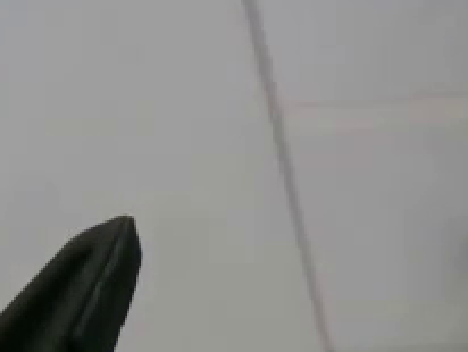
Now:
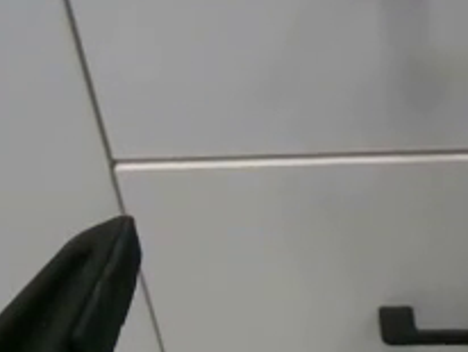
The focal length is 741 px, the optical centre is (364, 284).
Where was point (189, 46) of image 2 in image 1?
[336, 24]
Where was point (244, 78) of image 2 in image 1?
[375, 45]
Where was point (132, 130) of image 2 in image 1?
[294, 91]
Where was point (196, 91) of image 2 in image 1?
[340, 58]
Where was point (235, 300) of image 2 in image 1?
[368, 228]
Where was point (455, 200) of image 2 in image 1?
out of view
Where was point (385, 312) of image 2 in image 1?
out of view
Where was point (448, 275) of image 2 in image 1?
out of view
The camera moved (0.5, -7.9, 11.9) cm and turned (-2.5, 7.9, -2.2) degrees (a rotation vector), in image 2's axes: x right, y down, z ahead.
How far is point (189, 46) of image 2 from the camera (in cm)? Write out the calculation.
Same point in image 1: (336, 24)
Lens distortion: small
Without the rotation = (336, 24) rotated by (2.5, -7.9, 2.2) degrees = (242, -20)
Shift in y = -20 - 46 = -66 px
Pixels from centre = -20 - 284 = -304 px
Depth = (focal length × move down - pixels from centre × move ahead) / shift = (741 × (-7.9) - (-304) × 11.9) / (-66) = (-5853.9 - (-3617.6)) / (-66) = -2236.3 / (-66) = 33.9 cm
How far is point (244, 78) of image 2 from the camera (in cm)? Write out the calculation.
Same point in image 1: (375, 45)
Lens distortion: small
Without the rotation = (375, 45) rotated by (2.5, -7.9, 2.2) degrees = (282, 6)
Shift in y = 6 - 78 = -72 px
Pixels from centre = 6 - 284 = -278 px
Depth = (focal length × move down - pixels from centre × move ahead) / shift = (741 × (-7.9) - (-278) × 11.9) / (-72) = (-5853.9 - (-3308.2)) / (-72) = -2545.7 / (-72) = 35.4 cm
